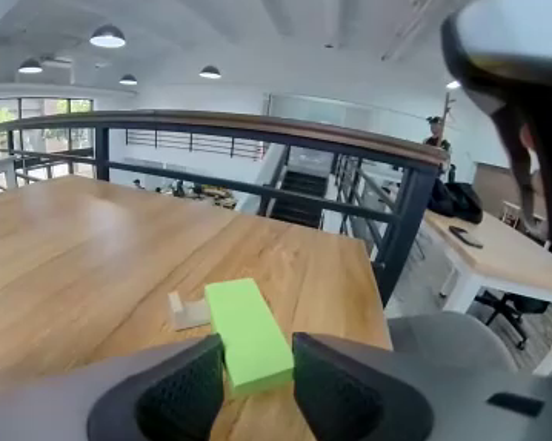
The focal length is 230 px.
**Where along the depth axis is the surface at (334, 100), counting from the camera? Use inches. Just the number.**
199.8

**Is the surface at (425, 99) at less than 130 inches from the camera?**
no

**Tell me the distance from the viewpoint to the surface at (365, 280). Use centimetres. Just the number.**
36.1

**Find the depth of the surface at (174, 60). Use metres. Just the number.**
5.001

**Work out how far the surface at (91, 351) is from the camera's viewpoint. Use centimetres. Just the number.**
15.8

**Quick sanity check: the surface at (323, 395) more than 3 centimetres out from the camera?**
yes

